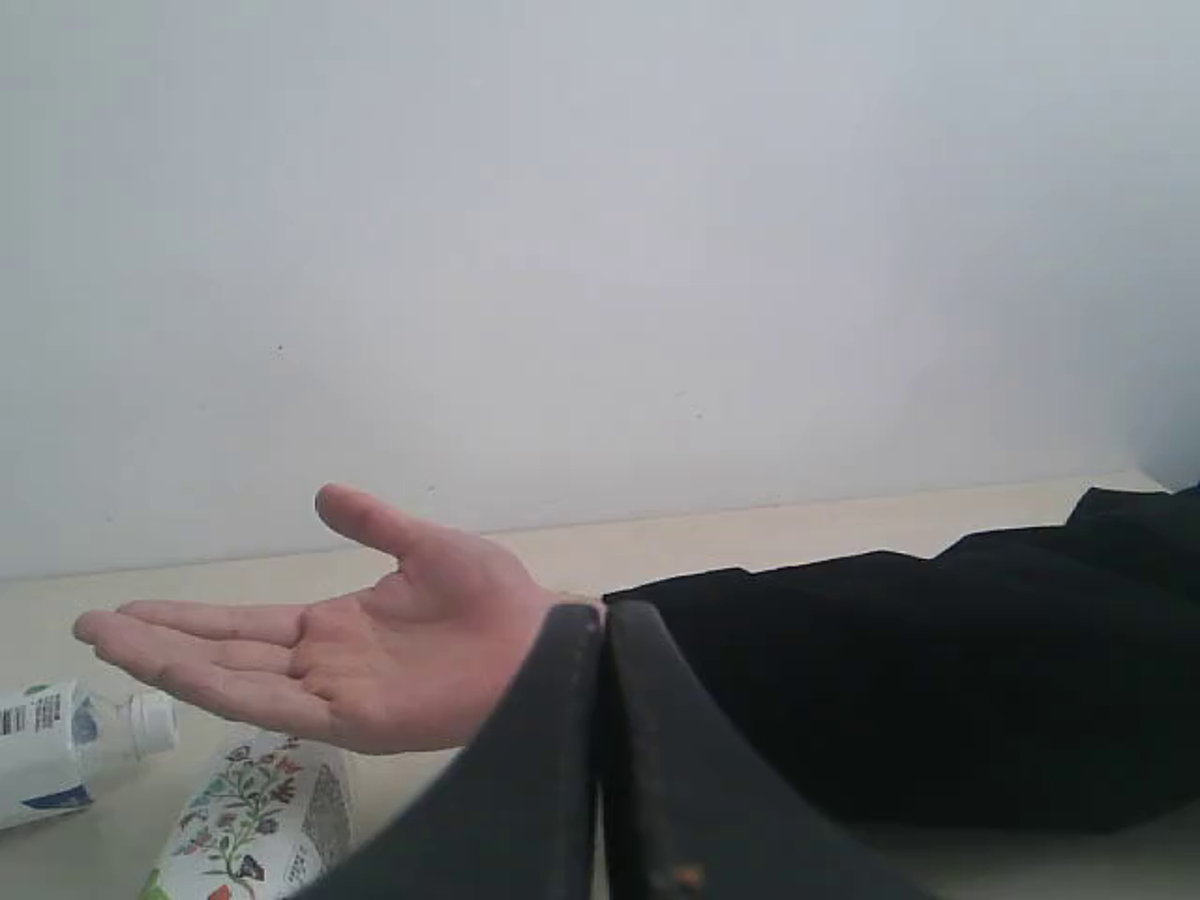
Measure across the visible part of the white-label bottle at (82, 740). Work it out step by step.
Real size ≈ 5.1 cm
Endpoints: (73, 681), (90, 787)
Apparent size = √((90 − 73)² + (787 − 681)²) = 107 px
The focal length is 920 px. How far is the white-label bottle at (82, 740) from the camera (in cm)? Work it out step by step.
Distance from the camera = focal length × real size ÷ apparent size = 920 × 5.1 ÷ 107 = 43.9 cm
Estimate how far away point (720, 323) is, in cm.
66.1
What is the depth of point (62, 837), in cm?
44.1
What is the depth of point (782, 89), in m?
0.60
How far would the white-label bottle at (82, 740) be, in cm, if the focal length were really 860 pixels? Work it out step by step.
Distance from the camera = focal length × real size ÷ apparent size = 860 × 5.1 ÷ 107 = 41.0 cm
